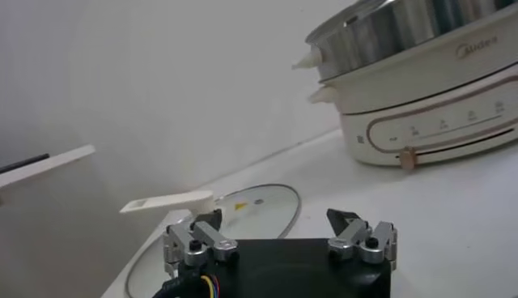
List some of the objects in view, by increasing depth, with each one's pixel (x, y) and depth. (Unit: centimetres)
white electric cooker: [410, 83]; 29.6 cm
glass pot lid: [264, 211]; 39.5 cm

